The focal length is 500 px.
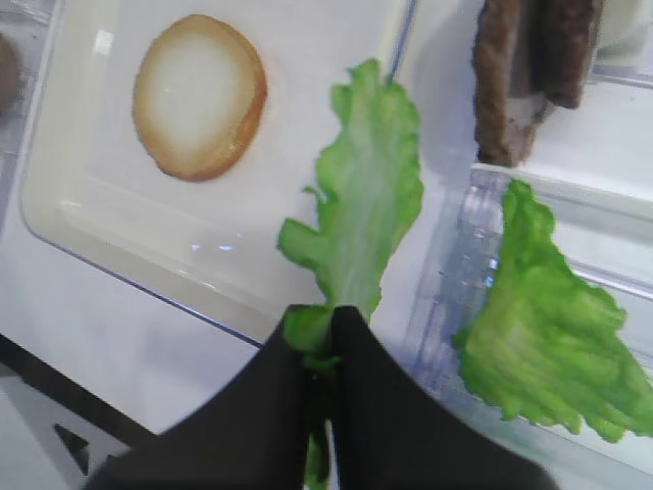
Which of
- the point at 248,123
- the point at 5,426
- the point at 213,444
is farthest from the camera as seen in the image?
the point at 5,426

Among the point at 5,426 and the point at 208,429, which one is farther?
the point at 5,426

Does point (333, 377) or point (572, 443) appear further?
point (572, 443)

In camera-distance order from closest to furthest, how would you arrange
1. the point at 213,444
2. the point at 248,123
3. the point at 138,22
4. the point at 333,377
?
the point at 213,444, the point at 333,377, the point at 248,123, the point at 138,22

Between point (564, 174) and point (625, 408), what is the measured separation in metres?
0.114

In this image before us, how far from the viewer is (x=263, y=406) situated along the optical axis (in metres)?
0.074

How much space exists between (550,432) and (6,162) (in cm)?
42.6

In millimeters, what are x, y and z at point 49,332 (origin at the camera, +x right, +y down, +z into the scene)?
(-209, 77, 376)

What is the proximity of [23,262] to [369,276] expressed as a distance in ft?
1.203

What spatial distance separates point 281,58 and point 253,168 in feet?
0.219

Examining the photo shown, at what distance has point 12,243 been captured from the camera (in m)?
0.399

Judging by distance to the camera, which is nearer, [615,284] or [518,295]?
[518,295]

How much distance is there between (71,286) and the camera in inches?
14.45

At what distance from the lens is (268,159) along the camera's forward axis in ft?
0.973

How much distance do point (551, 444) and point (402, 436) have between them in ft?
0.659

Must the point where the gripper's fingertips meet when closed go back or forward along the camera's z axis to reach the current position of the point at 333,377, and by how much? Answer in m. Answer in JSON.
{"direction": "back", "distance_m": 0.020}

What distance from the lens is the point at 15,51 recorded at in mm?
397

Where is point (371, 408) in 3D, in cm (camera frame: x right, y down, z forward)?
(0.6, 2.6, 7.4)

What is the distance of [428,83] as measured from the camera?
0.852 ft

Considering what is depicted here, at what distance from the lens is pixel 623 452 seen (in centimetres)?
21.7

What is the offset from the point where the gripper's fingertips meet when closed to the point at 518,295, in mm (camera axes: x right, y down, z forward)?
(64, -3, 46)

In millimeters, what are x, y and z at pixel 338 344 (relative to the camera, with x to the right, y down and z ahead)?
(2, 23, 101)

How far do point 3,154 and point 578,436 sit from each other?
17.37 inches

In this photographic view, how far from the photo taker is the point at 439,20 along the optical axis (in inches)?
10.16

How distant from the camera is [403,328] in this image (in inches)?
10.27

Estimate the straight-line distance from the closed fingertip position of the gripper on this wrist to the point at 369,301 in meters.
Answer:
0.013

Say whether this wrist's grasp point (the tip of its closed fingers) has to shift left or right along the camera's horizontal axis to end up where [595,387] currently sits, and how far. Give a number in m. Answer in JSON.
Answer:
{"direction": "right", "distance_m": 0.084}
